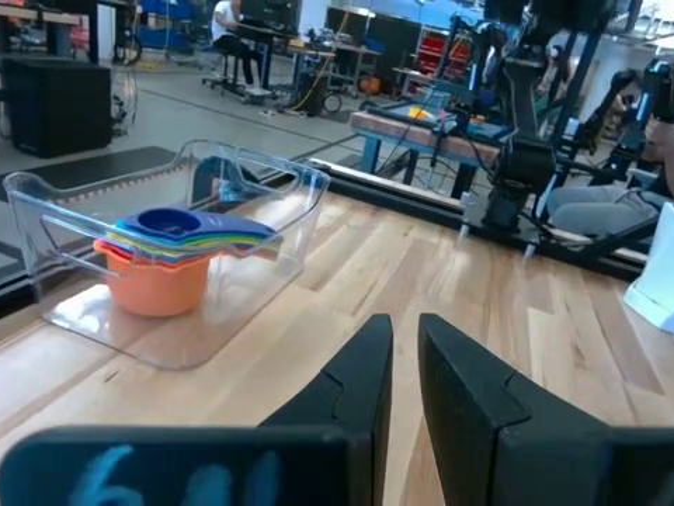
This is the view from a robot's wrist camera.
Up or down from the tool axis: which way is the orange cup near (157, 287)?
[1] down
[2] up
[1] down

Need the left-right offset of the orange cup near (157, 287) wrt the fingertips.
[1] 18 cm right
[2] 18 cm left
[2] 18 cm left

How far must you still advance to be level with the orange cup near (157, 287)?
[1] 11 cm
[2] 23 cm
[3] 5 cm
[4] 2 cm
[2] 23 cm

